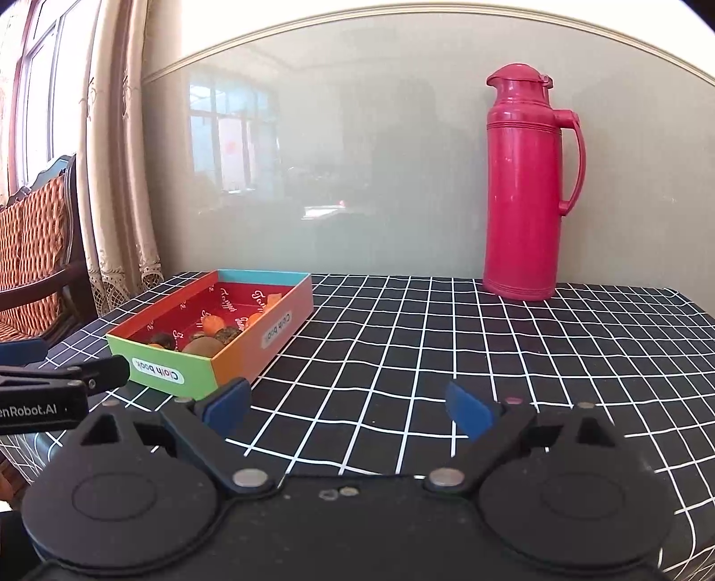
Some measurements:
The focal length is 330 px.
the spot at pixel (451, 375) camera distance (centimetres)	31.7
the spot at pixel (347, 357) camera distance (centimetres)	35.9
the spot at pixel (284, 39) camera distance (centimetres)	51.7
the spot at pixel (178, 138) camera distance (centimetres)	65.8
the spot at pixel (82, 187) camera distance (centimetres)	57.3
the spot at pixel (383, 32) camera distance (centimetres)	47.2
